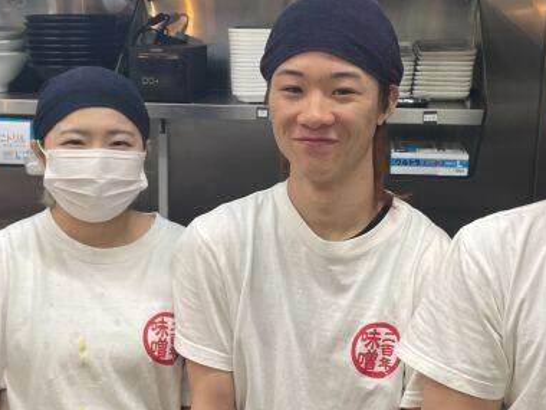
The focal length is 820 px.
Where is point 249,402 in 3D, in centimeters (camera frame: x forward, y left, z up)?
(150, 4, -36)

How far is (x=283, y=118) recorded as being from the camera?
4.67 ft

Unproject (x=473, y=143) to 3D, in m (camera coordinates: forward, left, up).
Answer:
(2.42, -0.59, 0.18)

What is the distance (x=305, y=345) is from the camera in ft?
4.84

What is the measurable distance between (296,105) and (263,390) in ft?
1.70

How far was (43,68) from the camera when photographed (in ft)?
7.65

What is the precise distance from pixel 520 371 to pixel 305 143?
51 centimetres

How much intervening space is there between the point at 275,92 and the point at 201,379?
54 cm

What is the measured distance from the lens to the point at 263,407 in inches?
58.6

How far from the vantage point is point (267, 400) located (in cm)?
149

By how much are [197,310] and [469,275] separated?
0.51 m

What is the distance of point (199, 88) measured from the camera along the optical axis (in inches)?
92.0

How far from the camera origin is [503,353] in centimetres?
125

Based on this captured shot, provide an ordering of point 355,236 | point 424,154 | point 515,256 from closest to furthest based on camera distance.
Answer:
point 515,256 → point 355,236 → point 424,154

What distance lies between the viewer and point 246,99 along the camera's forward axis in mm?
2256

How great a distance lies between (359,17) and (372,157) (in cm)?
26

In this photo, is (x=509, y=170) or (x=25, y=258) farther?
(x=509, y=170)

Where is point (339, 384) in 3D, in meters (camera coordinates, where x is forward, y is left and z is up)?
(1.46, -0.12, -0.32)

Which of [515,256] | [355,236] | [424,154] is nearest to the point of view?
[515,256]

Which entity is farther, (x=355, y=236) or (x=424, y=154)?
(x=424, y=154)

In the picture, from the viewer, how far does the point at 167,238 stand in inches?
66.2

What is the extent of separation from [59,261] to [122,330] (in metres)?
0.19

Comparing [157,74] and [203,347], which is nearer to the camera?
[203,347]
